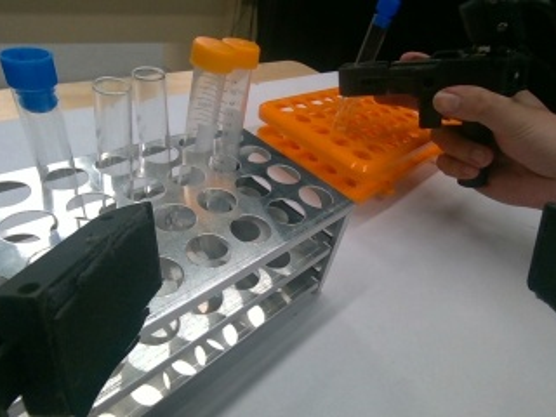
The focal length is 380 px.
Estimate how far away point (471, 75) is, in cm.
26.6
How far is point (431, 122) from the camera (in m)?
0.299
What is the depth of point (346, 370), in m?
0.207
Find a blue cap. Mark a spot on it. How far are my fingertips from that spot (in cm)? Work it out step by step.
Where the fingertips would meet: at (337, 215), depth ≈ 11.2 cm
Blue cap: at (28, 68), depth ≈ 12.7 cm
Forward = object depth − fingertip depth = 12.7 − 11.2 = 1.5 cm
Right of the fingertips ≈ -10.4 cm
Down from the fingertips ≈ -5.0 cm
Total distance = √(forward² + right² + down²) = √(1.5² + (-10.4)² + (-5.0)²) = 11.6 cm
